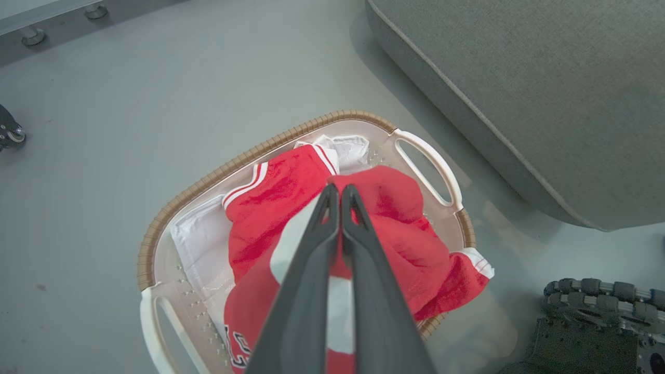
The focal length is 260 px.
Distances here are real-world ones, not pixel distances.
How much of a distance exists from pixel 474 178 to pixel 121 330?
0.603m

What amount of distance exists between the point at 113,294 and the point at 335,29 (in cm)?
60.4

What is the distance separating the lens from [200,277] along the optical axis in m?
0.265

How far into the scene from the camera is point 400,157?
0.313 meters

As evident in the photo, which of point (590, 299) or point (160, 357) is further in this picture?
point (590, 299)

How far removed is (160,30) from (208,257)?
457mm

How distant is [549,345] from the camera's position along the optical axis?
0.353 meters

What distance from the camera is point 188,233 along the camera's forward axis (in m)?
0.238

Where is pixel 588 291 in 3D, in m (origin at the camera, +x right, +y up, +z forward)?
(0.346, -0.156, 0.325)

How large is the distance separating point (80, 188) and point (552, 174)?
676 millimetres

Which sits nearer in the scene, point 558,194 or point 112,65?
point 558,194

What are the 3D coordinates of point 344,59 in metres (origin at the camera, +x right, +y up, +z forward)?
(0.024, 0.244, 0.522)

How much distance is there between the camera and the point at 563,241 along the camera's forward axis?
47.7 cm

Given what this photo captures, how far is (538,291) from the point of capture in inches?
17.03

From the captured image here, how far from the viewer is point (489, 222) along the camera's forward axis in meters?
0.460

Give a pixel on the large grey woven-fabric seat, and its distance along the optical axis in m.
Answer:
[519,103], 0.330 m

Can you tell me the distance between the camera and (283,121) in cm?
44.8
